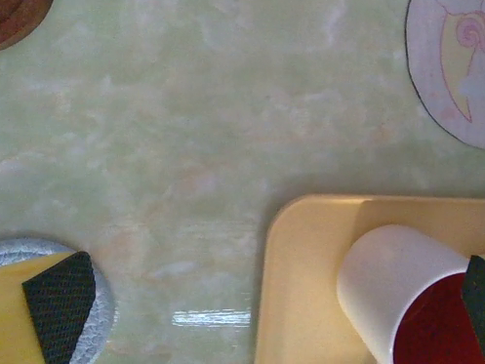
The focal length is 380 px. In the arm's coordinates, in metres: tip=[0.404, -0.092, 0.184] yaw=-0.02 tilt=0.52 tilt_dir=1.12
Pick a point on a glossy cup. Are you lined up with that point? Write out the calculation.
Glossy cup: pixel (380, 281)
Where the gripper would land: (220, 162)
Error right in the picture ≈ 0.090 m
Error up in the picture ≈ -0.066 m
Picture right, in the arm's axes = (cos(yaw), sin(yaw)) = (cos(-0.02), sin(-0.02)) = (1.000, -0.020)
Picture up, in the arm's axes = (-sin(yaw), cos(yaw)) = (0.020, 1.000)
Move = error right · picture right + error up · picture up = 0.090 · (1.000, -0.020) + (-0.066) · (0.020, 1.000) = (0.089, -0.068) m
New position = tip + move = (0.404, -0.092) + (0.089, -0.068) = (0.493, -0.160) m
Distance to move = √(0.089² + (-0.068)²) = 0.112 m
Lined up (within 0.02 m)? 0.112 ≥ 0.02, so no
